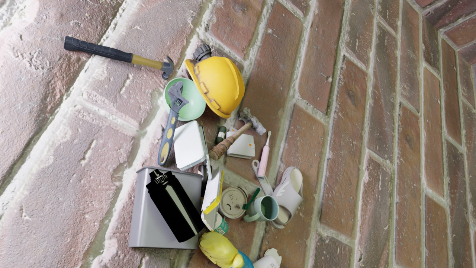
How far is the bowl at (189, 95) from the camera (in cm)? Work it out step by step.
Edge pixels: (184, 77), (184, 121)
Physical span across the line of sight ≈ 14.7 cm
Span in pixels = 121 - 77 = 44 px
Focal length ≈ 340 px
Distance = focal length * physical span / span in pixels = 340 * 14.7 / 44 = 113.6 cm
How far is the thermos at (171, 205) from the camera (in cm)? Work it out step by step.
Edge pixels: (153, 170), (194, 236)
Physical span across the line of sight ≈ 21.1 cm
Span in pixels = sqrt((194 - 153)^2 + (236 - 170)^2) = 78 px
Distance = focal length * physical span / span in pixels = 340 * 21.1 / 78 = 92.0 cm
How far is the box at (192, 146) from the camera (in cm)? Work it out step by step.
Edge pixels: (200, 126), (208, 179)
Physical span across the line of sight ≈ 17.3 cm
Span in pixels = sqrt((208 - 200)^2 + (179 - 126)^2) = 54 px
Distance = focal length * physical span / span in pixels = 340 * 17.3 / 54 = 108.9 cm
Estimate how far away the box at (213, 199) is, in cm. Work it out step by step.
Edge pixels: (218, 168), (212, 231)
Physical span across the line of sight ≈ 18.7 cm
Span in pixels = sqrt((218 - 212)^2 + (231 - 168)^2) = 63 px
Distance = focal length * physical span / span in pixels = 340 * 18.7 / 63 = 100.9 cm
